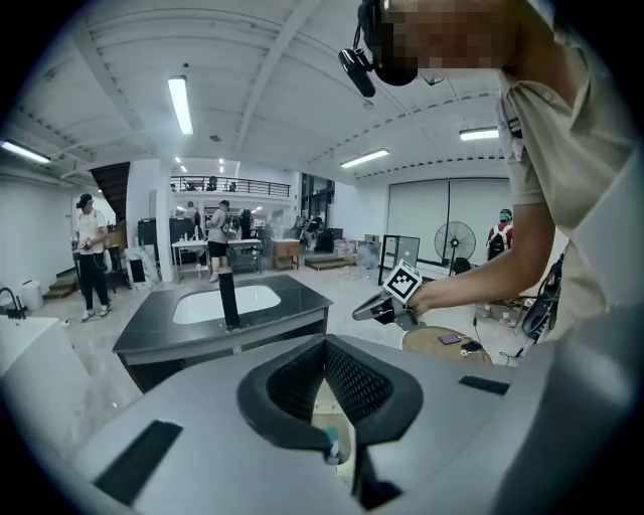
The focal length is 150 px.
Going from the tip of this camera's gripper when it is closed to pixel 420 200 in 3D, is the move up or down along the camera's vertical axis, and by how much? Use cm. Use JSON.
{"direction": "up", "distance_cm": 157.0}

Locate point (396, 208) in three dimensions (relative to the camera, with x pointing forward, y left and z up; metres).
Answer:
(3.958, -2.164, 1.432)

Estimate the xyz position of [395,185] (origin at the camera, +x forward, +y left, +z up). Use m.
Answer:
(3.865, -2.152, 2.110)

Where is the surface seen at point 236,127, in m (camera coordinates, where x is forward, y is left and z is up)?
(2.096, 1.577, 2.475)

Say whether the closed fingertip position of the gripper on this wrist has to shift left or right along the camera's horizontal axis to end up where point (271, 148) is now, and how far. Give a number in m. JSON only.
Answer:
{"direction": "left", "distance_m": 1.206}

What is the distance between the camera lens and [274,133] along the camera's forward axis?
250.0 centimetres

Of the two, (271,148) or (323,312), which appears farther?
(271,148)

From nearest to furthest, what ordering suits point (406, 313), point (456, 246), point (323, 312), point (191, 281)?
point (406, 313)
point (323, 312)
point (191, 281)
point (456, 246)

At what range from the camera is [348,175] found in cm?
439.9

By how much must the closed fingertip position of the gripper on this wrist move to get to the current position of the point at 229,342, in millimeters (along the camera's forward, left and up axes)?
(317, 314, -228)

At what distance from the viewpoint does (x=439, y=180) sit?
2.911 m

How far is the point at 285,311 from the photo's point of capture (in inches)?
23.28

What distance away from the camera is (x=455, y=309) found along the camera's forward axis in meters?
1.796

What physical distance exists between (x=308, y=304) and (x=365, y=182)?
4.829m

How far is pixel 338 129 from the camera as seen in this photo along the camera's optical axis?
2.341m

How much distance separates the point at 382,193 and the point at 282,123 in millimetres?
3228

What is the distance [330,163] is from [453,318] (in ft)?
14.474

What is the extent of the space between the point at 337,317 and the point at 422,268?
3012 mm

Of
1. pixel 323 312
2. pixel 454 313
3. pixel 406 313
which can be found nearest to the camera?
pixel 406 313

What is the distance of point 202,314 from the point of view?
0.495 metres

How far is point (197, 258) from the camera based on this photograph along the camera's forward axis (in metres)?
2.820

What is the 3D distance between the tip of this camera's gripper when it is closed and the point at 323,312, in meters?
0.596

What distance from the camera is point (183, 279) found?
2.161 metres

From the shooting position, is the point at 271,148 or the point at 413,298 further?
the point at 271,148

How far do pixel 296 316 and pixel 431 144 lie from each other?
147.45 inches

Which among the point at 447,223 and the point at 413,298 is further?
the point at 447,223

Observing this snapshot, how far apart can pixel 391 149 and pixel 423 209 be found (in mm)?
1686
